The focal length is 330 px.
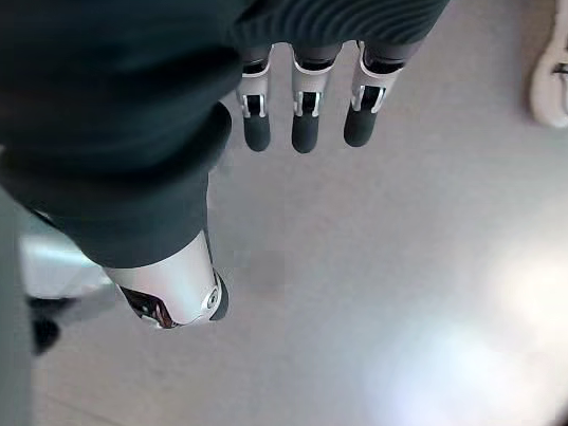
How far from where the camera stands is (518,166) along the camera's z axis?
1.897 ft

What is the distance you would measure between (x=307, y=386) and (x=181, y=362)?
23.4 cm

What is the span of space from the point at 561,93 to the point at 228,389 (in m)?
0.70

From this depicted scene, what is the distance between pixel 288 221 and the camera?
572 millimetres

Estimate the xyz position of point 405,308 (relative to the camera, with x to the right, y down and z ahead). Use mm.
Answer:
(218, 171, 610)

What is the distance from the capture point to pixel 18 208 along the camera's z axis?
0.501ft

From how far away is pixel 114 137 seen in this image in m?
0.06

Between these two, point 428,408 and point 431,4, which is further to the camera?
point 428,408

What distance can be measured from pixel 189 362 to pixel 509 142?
65.9cm

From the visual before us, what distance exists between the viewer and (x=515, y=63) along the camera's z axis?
539 millimetres

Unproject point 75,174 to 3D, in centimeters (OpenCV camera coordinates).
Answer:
(-4.2, -0.8, 6.5)

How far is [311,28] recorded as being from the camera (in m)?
0.08

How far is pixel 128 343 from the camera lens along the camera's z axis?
572 millimetres

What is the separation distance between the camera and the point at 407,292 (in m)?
0.60

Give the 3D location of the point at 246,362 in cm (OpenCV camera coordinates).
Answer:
(-6.7, 26.8, 59.6)

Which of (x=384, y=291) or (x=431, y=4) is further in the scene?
(x=384, y=291)

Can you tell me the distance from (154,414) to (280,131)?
0.56 metres

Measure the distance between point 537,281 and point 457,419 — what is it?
12.25 inches

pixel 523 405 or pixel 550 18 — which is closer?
pixel 550 18

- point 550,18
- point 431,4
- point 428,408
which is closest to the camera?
point 431,4

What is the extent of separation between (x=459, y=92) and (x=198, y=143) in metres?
0.58

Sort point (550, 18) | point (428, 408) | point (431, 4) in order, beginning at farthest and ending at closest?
point (428, 408), point (550, 18), point (431, 4)

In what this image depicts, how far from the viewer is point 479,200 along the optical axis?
0.58m
